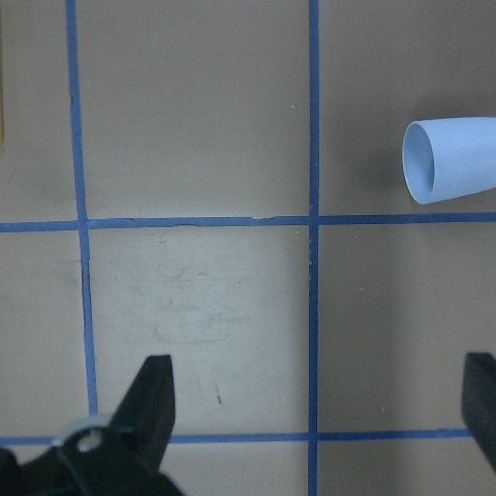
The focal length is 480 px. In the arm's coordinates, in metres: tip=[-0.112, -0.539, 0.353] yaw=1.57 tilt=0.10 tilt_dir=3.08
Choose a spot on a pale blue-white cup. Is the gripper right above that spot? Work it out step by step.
Pale blue-white cup: pixel (455, 157)
Going straight down, the gripper lands at: (300, 247)
Gap right in the image ≈ 0.136 m
Gap up in the image ≈ 0.085 m
Image right, in the arm's axes = (cos(yaw), sin(yaw)) = (cos(1.57), sin(1.57)) = (0.001, 1.000)
Image up, in the arm's axes = (-sin(yaw), cos(yaw)) = (-1.000, 0.001)
Move = gap right × image right + gap up × image up = 0.136 × (0.001, 1.000) + 0.085 × (-1.000, 0.001) = (-0.085, 0.136) m
Goal = tip + move = (-0.112, -0.539) + (-0.085, 0.136) = (-0.197, -0.403) m
Distance to move = √((-0.085)² + 0.136²) = 0.160 m
Lined up (within 0.02 m)? 0.160 ≥ 0.02, so no
